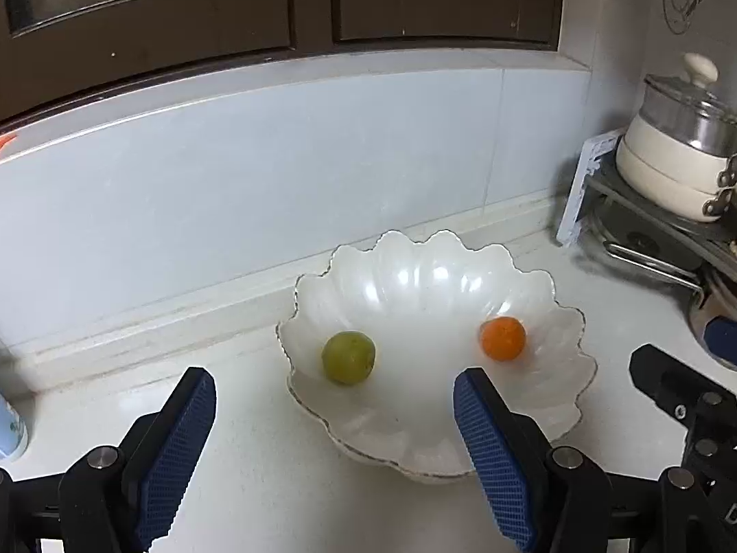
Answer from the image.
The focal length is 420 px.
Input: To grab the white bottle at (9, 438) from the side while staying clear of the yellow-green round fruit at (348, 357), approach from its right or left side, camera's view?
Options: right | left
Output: left
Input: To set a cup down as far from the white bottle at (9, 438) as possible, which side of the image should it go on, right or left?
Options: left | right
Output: right
